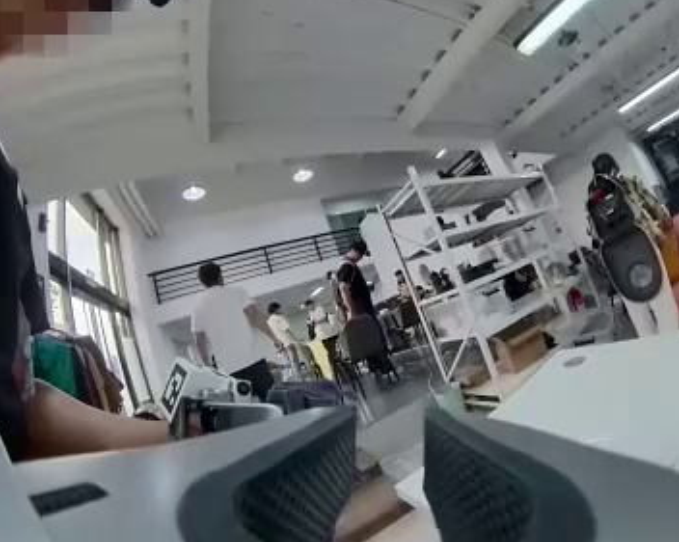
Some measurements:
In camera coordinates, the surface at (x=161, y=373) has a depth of 5.87 metres.
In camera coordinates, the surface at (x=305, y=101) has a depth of 2.41 metres.
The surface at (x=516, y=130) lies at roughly 3.60 metres from the camera.
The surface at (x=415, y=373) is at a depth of 3.21 metres.
